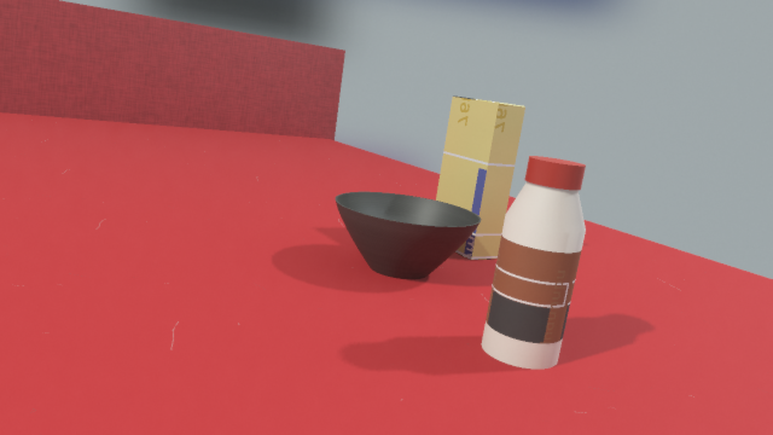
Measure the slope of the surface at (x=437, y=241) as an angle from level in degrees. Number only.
60
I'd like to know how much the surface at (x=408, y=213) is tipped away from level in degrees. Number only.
59
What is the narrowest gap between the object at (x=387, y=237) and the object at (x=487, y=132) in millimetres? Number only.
30
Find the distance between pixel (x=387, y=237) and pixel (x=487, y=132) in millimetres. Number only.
153
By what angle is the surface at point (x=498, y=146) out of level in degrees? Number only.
89
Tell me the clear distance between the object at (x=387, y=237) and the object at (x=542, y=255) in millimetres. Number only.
69
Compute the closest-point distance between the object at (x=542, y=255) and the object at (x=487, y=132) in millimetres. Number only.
166
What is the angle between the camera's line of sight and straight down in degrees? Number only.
78
